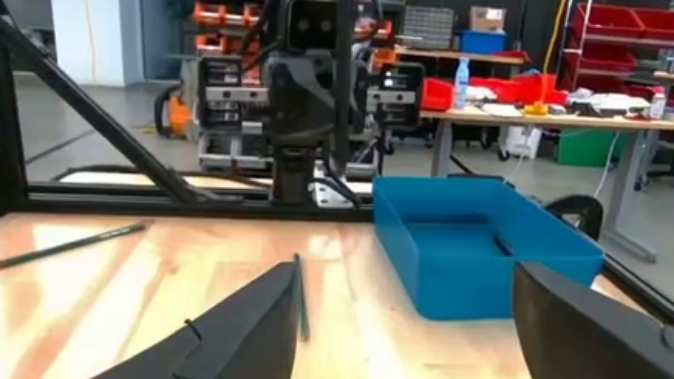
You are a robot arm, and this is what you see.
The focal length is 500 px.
The 3D distance between the spot at 245,225 and the spot at 572,150 comes to 4170 mm.
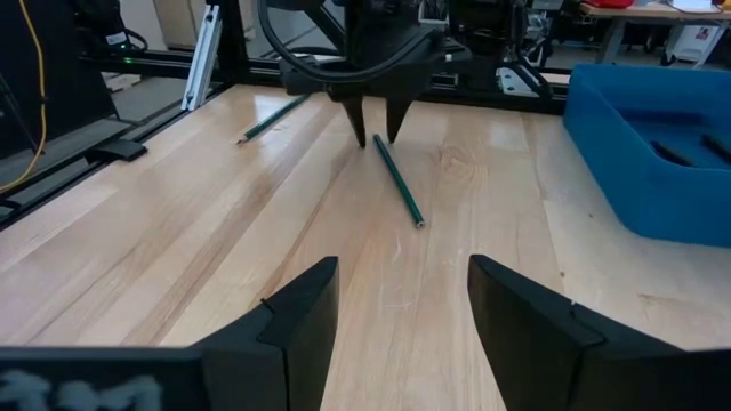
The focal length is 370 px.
The 3D distance between the spot at 56,58 and the spot at 382,43 comes to 2532 mm.
